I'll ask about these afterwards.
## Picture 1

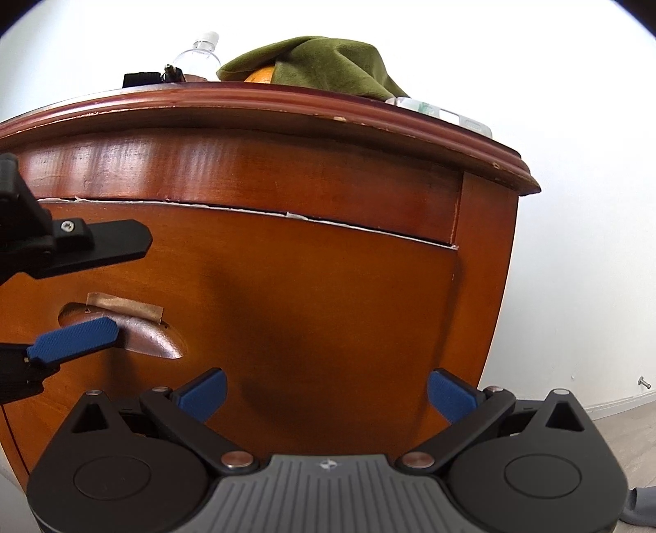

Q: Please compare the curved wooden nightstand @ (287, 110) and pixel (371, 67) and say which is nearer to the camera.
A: the curved wooden nightstand @ (287, 110)
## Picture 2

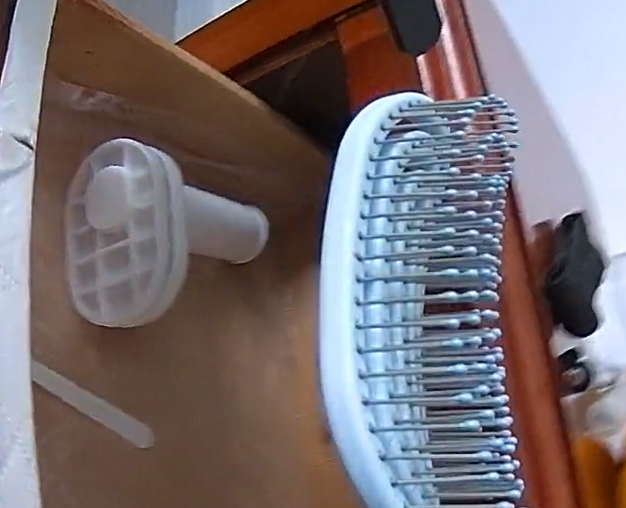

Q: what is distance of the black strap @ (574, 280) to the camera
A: 264 mm
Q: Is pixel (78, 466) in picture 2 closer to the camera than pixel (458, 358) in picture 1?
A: no
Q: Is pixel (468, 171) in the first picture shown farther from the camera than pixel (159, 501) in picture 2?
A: no
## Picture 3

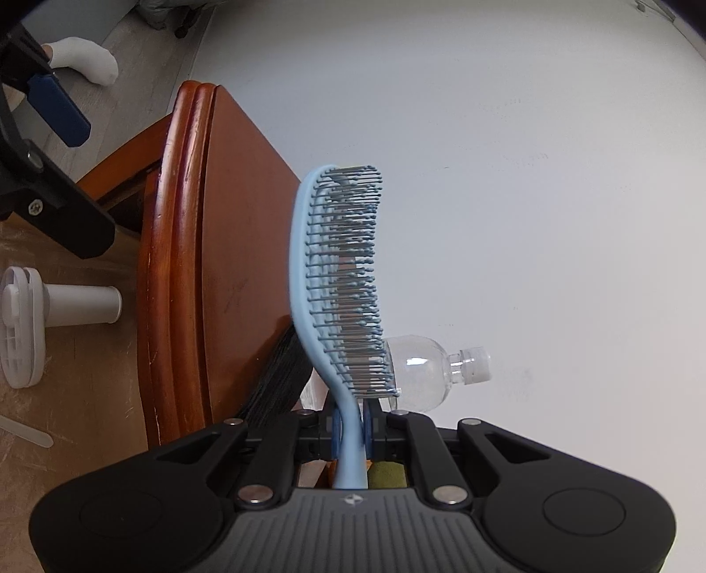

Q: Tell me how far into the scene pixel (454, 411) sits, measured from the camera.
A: 522 mm
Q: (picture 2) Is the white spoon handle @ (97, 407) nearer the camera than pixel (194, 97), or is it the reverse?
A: the white spoon handle @ (97, 407)
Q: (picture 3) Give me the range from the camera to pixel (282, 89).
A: 720 mm
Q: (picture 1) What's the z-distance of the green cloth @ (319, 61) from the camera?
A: 155 mm
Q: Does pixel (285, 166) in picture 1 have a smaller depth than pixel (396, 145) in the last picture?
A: yes
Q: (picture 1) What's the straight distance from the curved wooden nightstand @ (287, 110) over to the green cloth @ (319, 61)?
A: 69 mm
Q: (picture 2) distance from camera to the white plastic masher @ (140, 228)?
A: 291 mm
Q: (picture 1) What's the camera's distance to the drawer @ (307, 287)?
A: 160 mm
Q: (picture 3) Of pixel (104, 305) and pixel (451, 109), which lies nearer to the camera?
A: pixel (104, 305)
